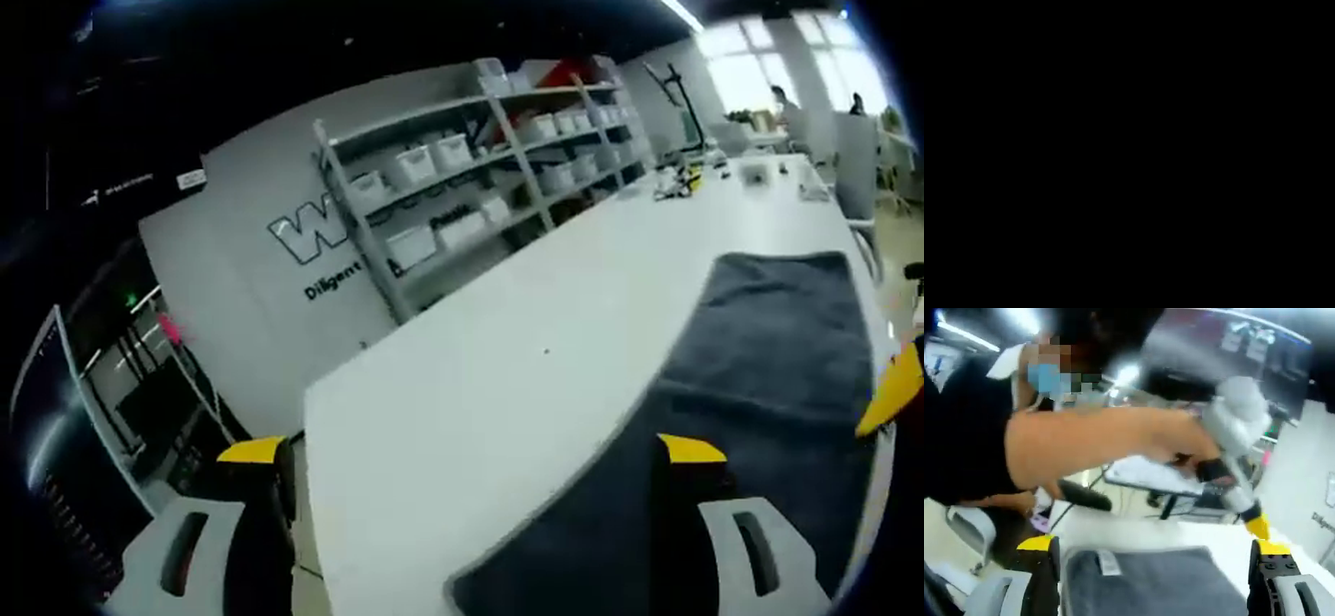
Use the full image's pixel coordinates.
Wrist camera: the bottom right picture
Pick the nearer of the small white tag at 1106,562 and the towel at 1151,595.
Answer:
the towel
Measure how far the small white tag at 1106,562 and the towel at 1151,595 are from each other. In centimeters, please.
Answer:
9.7 cm
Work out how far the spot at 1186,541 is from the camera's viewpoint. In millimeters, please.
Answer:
393 mm
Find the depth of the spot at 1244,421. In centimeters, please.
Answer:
13.9 cm
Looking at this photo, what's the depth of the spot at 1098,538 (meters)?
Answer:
0.314 m
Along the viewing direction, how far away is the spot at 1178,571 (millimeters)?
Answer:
277 mm
